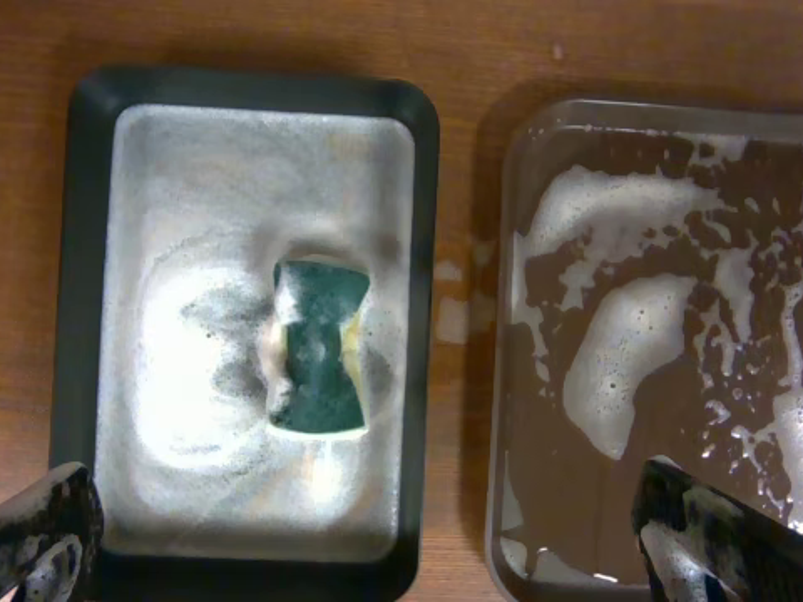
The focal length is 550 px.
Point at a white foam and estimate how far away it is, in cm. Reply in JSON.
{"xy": [631, 343], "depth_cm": 32.2}
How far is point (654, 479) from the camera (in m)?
0.090
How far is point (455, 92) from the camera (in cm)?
32.3
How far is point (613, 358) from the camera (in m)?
0.322
